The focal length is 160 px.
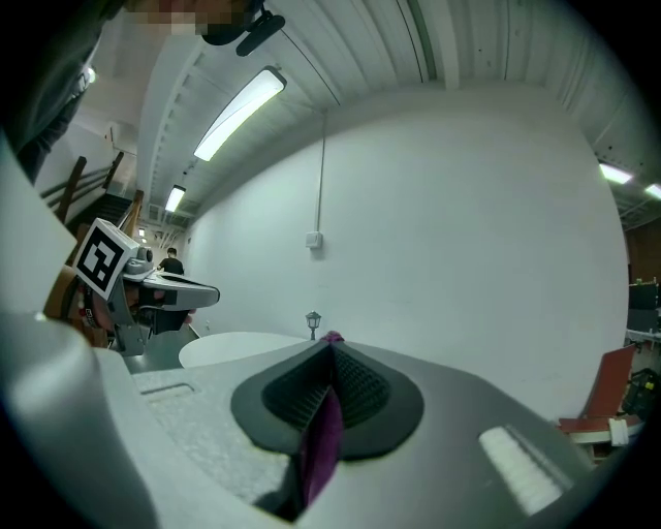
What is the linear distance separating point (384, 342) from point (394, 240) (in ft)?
1.560

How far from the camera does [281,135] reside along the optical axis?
1334mm

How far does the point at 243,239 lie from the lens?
1.365 m

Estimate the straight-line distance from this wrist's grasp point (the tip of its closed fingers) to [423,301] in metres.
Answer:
0.642

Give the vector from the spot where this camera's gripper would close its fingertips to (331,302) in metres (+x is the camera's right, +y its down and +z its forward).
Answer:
(0.009, 0.153, 0.713)

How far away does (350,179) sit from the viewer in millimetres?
856

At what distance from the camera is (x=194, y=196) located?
2.301 metres

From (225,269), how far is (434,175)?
1.917 metres

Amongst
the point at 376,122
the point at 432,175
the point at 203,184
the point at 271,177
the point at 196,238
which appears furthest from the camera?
the point at 196,238

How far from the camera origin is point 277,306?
40.23 inches

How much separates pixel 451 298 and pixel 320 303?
2.097 feet

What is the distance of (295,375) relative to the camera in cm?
6.9

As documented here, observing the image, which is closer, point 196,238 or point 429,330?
point 429,330

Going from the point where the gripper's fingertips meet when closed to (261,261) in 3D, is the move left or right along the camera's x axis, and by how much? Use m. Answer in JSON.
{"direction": "left", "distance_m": 0.533}

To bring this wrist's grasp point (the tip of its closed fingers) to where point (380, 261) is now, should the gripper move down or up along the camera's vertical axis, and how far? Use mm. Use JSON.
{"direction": "up", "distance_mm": 62}

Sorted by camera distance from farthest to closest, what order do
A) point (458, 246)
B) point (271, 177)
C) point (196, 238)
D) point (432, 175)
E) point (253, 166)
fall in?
point (196, 238)
point (253, 166)
point (271, 177)
point (432, 175)
point (458, 246)

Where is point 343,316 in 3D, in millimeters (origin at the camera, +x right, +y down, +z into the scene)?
(65, 271, 772)

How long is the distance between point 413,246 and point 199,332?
9.332 ft

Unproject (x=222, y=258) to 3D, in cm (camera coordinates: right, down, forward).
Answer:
(-122.9, -5.6, 156.9)

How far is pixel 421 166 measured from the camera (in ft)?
2.143

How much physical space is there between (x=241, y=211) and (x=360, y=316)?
1.547 metres

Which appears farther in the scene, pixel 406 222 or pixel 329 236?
pixel 329 236

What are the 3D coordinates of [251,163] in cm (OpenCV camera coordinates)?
(-93.8, -118.6, 154.9)

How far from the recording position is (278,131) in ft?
4.247

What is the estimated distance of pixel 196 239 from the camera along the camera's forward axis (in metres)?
2.299

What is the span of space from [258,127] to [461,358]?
2.318 metres

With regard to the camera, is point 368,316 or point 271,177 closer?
point 368,316
